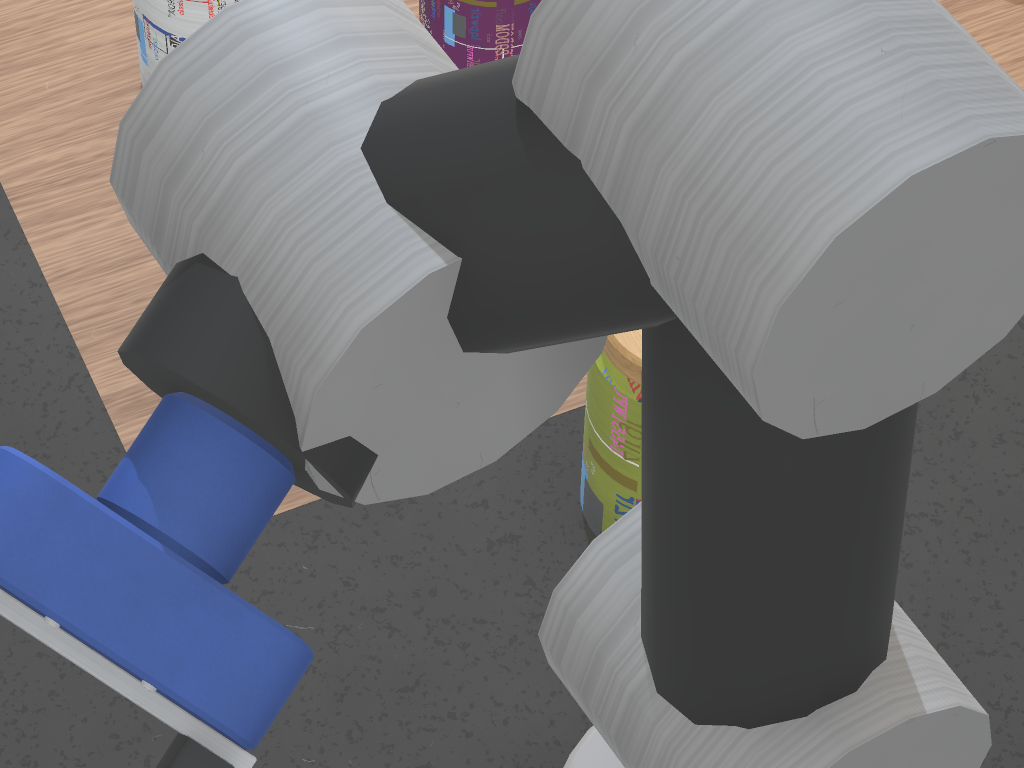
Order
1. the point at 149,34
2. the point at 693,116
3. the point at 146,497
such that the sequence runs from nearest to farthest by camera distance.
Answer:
the point at 693,116
the point at 146,497
the point at 149,34

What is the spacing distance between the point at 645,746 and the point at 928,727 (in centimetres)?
9.6

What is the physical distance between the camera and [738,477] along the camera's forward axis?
970 mm

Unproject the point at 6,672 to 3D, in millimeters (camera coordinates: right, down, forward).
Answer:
(-199, 114, 1305)

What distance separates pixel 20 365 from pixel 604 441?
0.27m

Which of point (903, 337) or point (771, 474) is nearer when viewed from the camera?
point (903, 337)

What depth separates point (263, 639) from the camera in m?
0.96

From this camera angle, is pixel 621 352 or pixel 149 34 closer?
pixel 621 352

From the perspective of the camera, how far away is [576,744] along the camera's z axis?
1.29 meters

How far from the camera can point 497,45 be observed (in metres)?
1.44

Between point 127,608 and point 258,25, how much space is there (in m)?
0.18

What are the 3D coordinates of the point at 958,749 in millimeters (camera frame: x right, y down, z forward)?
(152, 124, 1124)

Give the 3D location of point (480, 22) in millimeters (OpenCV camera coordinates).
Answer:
(-14, -156, 1432)

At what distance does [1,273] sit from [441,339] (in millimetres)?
514

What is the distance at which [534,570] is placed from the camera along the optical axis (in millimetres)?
1338

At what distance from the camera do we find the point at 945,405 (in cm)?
139.2

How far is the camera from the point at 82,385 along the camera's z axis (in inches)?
54.73

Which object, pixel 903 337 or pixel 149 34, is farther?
pixel 149 34

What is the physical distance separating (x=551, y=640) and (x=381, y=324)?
0.25m

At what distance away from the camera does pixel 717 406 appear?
94.6 centimetres

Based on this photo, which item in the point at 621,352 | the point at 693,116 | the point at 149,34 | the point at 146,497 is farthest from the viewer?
the point at 149,34

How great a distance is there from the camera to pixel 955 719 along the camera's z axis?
3.619ft

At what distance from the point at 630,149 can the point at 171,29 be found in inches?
22.84
